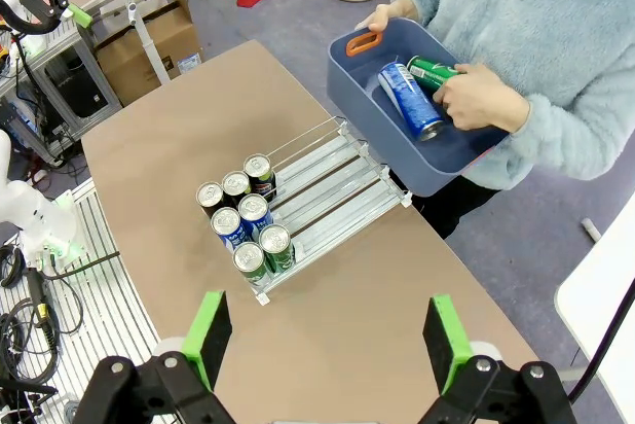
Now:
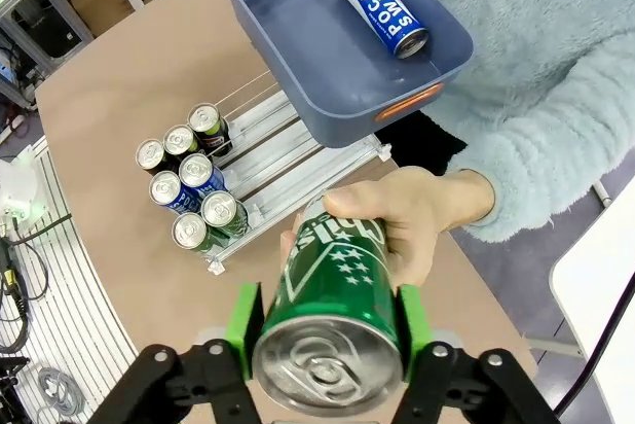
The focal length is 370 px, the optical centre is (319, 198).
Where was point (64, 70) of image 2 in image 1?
[107, 122]
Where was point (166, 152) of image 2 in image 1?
[225, 193]
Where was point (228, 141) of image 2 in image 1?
[274, 189]
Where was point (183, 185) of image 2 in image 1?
[242, 219]
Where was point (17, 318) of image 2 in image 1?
[46, 351]
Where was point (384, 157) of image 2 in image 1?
[406, 204]
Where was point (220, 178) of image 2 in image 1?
[271, 217]
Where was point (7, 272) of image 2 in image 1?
[41, 305]
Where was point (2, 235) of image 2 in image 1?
[39, 269]
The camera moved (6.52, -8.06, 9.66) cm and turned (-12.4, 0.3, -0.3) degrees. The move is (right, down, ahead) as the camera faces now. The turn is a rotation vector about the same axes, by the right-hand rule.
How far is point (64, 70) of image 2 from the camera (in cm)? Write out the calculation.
Same point in image 1: (107, 122)
Lens distortion: too large to triangulate
Depth ≈ 74.4 cm
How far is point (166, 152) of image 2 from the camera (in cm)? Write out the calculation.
Same point in image 1: (225, 193)
Lens distortion: too large to triangulate
Depth ≈ 55.6 cm
